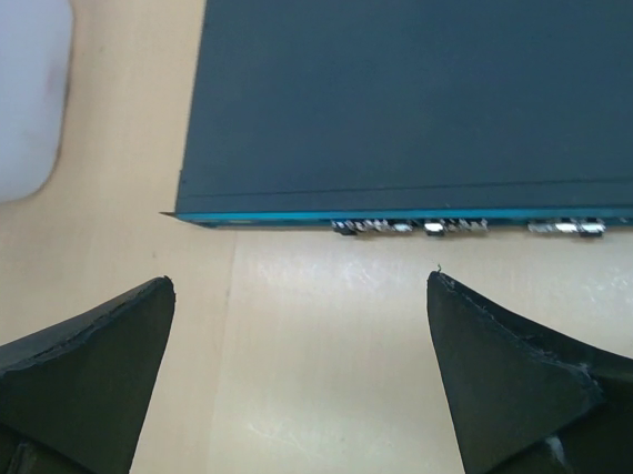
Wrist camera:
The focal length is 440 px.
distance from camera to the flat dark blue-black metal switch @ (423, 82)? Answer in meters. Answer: The camera is 0.309 meters from the flat dark blue-black metal switch @ (423, 82).
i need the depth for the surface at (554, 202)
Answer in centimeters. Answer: The camera is 25.9 centimeters from the surface at (554, 202).
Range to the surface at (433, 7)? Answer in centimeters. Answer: Approximately 31.5 centimeters.
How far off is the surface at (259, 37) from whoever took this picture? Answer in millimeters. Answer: Maybe 383 millimeters.
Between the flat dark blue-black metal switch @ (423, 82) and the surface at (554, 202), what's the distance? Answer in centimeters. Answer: About 12.1 centimeters, straight-line.
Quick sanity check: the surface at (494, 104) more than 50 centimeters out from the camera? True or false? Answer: false
